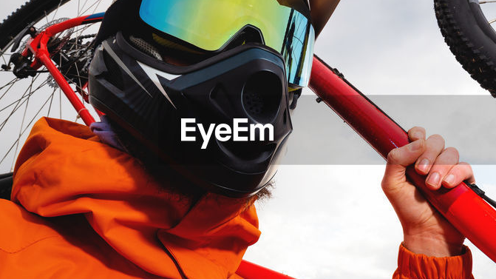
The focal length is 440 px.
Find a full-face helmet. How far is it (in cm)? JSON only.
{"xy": [222, 27], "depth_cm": 48.6}
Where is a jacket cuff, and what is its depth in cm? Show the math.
Pixel: (435, 266)
Opposite edges: (398, 263), (471, 268)
Size in pixels = √((471 − 398)² + (268 − 263)²) = 73 px
Actual size ≈ 7.6 cm
Depth = focal length × actual size / size in pixels = 440 × 7.6 / 73 = 45.8 cm
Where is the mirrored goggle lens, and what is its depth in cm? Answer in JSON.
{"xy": [228, 7], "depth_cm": 49.9}
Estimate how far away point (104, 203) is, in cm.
37.4
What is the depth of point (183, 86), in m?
0.429
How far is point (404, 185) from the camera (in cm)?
49.5
